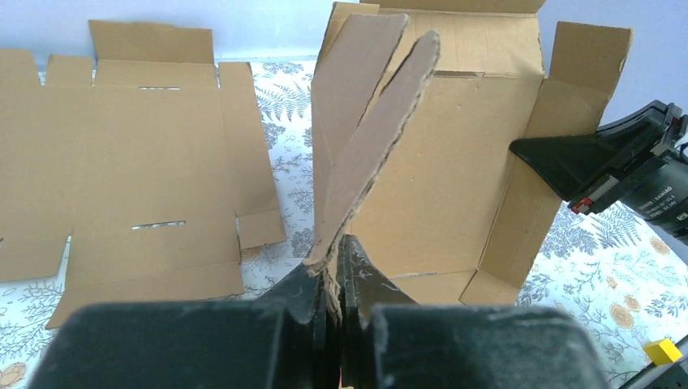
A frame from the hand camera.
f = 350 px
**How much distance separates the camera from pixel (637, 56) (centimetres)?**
Pixel (637, 56) sits about 64.3 centimetres away.

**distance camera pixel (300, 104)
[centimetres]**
Close to 61.3 centimetres.

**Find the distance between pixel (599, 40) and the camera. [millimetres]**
Around 276 millimetres.

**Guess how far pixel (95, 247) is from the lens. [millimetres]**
Roughly 387 millimetres from the viewpoint.

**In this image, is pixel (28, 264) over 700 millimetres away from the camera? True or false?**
false

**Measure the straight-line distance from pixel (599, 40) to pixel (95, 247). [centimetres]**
Around 52.8 centimetres.

